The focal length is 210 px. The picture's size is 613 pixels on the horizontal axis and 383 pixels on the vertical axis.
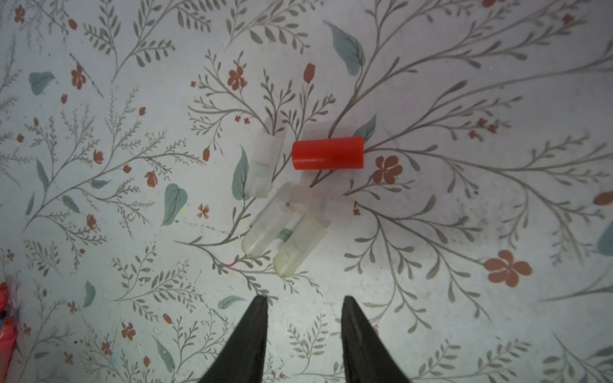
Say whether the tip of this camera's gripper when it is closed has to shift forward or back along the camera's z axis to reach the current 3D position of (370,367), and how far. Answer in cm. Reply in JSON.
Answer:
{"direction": "back", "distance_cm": 3.5}

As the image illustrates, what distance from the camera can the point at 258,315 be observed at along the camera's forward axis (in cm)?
7.9

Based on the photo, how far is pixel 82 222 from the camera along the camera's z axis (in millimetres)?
186

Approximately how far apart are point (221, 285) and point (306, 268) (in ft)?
0.220

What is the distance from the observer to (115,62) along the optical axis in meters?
0.160

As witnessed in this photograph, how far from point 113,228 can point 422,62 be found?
0.247 metres

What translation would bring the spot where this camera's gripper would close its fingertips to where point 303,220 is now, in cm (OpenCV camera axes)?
(0.0, -3.0, 4.0)

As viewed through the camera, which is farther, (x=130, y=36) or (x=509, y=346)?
(x=130, y=36)

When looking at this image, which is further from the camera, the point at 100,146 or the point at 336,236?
the point at 100,146

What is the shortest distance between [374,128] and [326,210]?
0.052 m

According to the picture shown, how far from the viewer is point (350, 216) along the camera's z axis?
0.416ft

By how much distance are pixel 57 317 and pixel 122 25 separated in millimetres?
260

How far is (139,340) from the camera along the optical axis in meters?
0.183

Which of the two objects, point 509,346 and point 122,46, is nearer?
point 509,346

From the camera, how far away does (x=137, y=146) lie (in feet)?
0.533

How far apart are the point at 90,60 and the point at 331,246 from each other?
0.735 ft

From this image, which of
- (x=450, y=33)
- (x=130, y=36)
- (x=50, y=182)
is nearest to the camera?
(x=450, y=33)

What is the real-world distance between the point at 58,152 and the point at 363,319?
268 millimetres

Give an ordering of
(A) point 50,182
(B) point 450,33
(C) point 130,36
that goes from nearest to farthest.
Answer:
1. (B) point 450,33
2. (C) point 130,36
3. (A) point 50,182

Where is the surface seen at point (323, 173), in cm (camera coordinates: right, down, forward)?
(1.1, -0.7, 12.8)

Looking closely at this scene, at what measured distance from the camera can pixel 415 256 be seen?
0.120 meters

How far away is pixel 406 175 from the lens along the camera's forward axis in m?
0.117

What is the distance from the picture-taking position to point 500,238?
0.357ft

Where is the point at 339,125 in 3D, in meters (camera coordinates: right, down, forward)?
(0.020, -0.032, 0.123)

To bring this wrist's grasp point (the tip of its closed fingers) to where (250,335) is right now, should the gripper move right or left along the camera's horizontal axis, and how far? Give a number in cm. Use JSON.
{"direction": "left", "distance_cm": 1.7}

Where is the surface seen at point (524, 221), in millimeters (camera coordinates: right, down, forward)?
(109, 16, 106)

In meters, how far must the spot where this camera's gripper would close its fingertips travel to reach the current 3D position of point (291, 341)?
0.071
